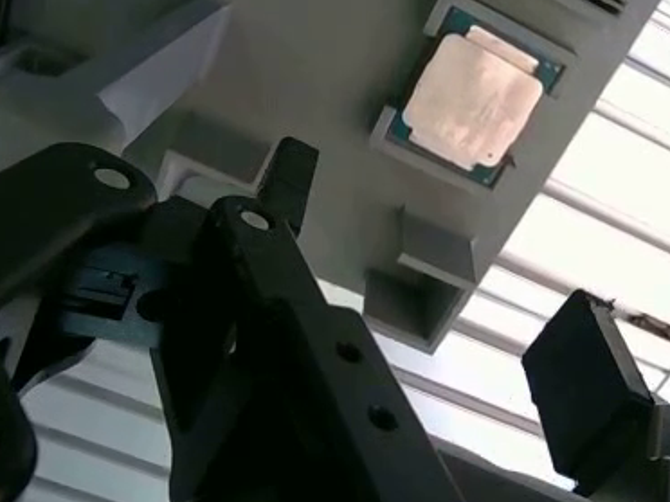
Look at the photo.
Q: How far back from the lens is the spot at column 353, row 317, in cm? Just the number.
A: 9.4
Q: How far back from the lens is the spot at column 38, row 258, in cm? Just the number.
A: 8.5
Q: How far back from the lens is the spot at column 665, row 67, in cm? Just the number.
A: 27.2
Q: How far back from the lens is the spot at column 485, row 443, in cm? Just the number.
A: 36.9
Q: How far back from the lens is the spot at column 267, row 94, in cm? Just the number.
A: 28.7
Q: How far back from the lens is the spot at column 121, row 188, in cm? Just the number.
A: 10.6
